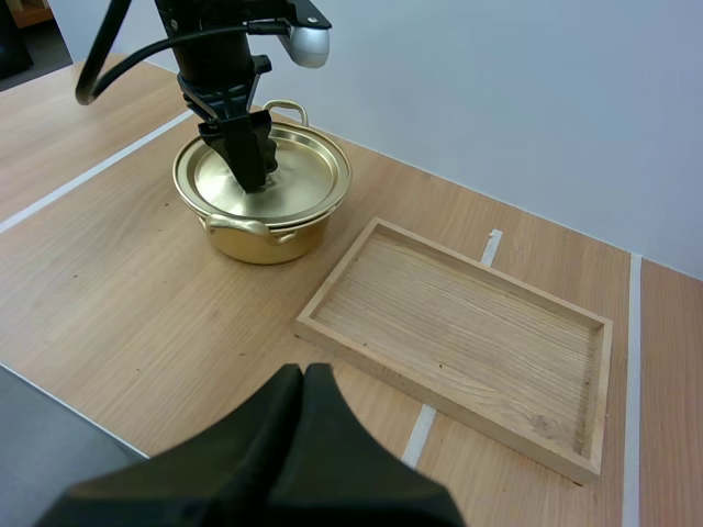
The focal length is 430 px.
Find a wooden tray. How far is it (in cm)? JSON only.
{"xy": [461, 318], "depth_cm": 40.7}
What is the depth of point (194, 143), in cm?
43.1
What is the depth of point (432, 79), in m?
0.487
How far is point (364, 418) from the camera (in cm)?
34.0
